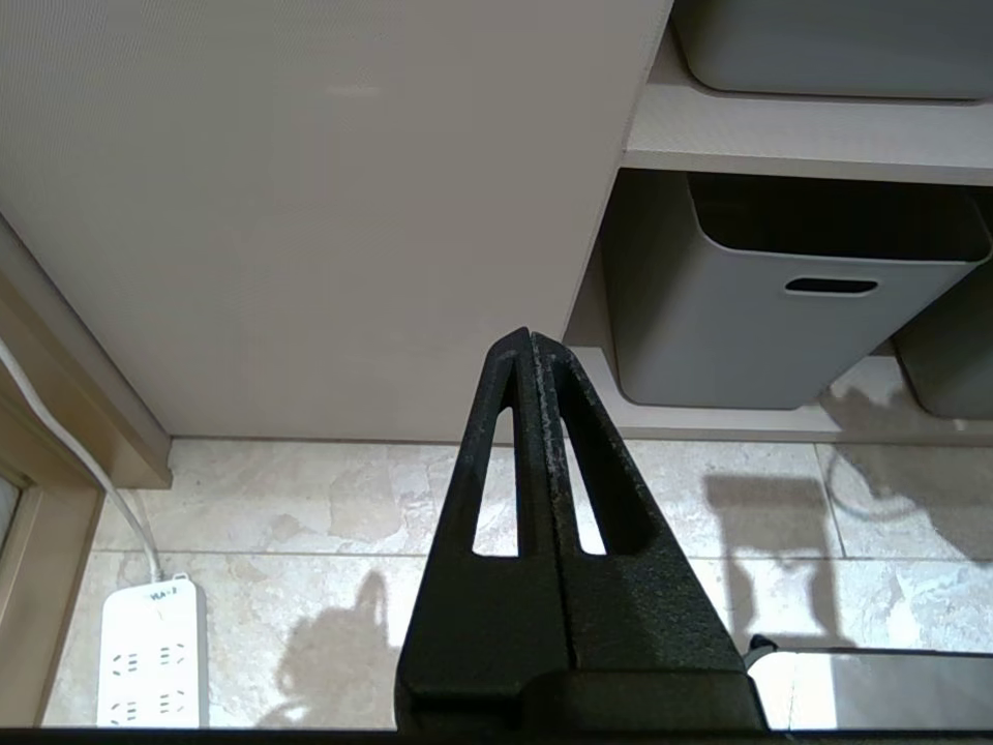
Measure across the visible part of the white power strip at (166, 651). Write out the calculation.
Actual size ≈ 10.6 cm
Edges: (100, 651), (205, 651)
Apparent size = 205 - 100 = 105 px
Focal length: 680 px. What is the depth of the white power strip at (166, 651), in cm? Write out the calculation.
Distance from the camera = focal length * actual size / apparent size = 680 * 10.6 / 105 = 68.6 cm
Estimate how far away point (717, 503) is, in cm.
81.3
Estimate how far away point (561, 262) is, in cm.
51.8
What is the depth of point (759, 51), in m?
0.434
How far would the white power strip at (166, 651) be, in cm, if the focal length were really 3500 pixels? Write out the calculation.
Distance from the camera = focal length * actual size / apparent size = 3500 * 10.6 / 105 = 353.3 cm
